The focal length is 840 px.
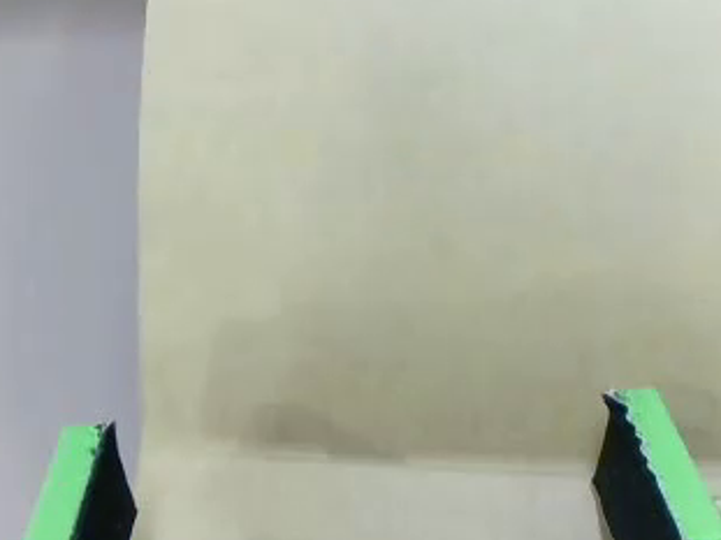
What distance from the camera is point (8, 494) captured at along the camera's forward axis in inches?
8.20

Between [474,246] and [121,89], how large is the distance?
15.5cm

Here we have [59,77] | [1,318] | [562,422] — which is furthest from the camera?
[59,77]

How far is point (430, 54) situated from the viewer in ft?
0.511

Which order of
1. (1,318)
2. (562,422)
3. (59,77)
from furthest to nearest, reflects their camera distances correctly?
1. (59,77)
2. (1,318)
3. (562,422)

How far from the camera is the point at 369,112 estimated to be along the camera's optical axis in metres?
0.155

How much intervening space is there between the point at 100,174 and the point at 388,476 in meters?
0.144

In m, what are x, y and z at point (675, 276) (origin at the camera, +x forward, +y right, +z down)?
(0.141, 0.056, 0.002)

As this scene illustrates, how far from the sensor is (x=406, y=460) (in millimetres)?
148

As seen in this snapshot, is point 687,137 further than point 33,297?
No

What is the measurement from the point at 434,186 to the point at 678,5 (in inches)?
2.46

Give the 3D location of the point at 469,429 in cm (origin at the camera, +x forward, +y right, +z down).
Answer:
(14.6, 1.9, 2.8)

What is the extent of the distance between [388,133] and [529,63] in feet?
0.099

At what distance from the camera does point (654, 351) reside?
14.1 centimetres

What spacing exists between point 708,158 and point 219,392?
10.0 centimetres

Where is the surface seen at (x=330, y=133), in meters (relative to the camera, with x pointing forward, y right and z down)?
(0.155, -0.006, -0.025)

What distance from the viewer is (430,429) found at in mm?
147

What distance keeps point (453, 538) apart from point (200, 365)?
0.184 ft

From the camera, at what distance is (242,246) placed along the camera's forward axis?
0.508 feet

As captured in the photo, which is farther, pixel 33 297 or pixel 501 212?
pixel 33 297

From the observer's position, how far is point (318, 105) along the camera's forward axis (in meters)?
0.156

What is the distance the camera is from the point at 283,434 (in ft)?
0.498

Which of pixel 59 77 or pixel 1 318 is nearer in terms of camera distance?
pixel 1 318
